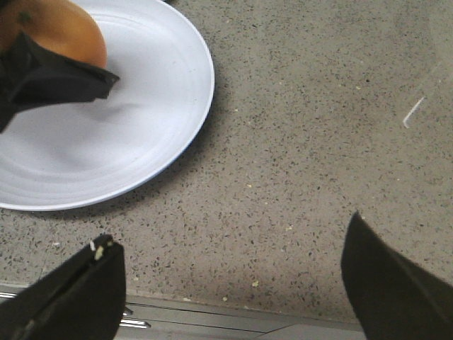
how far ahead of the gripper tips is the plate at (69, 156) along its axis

159 millimetres

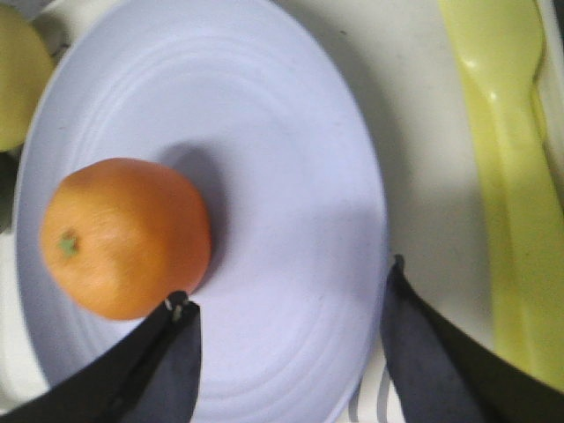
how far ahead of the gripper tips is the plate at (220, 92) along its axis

122 millimetres

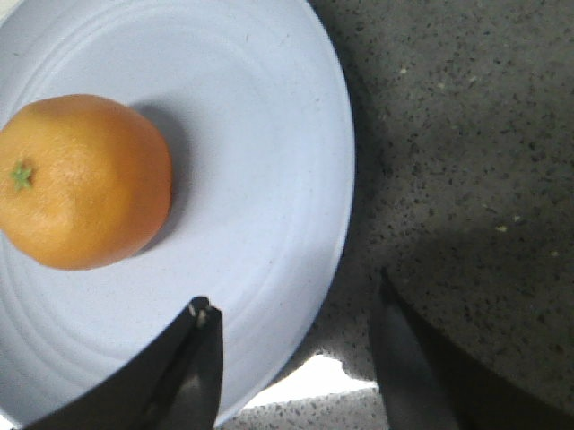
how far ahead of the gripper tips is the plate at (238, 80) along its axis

116 millimetres

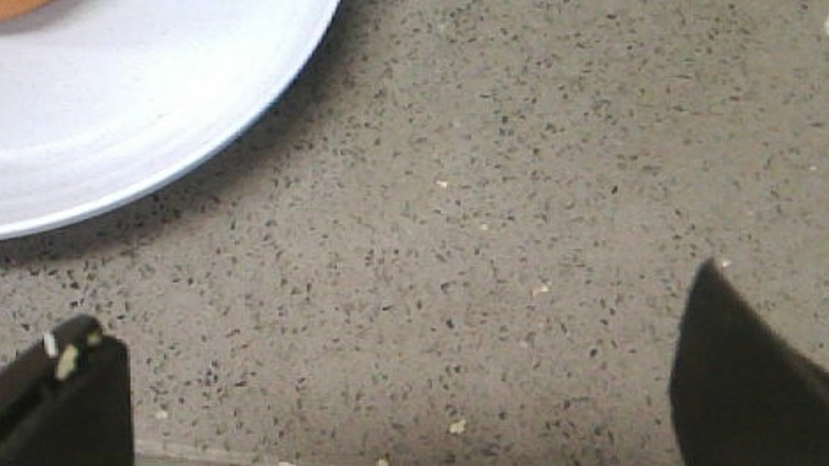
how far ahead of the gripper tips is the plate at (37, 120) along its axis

156 millimetres

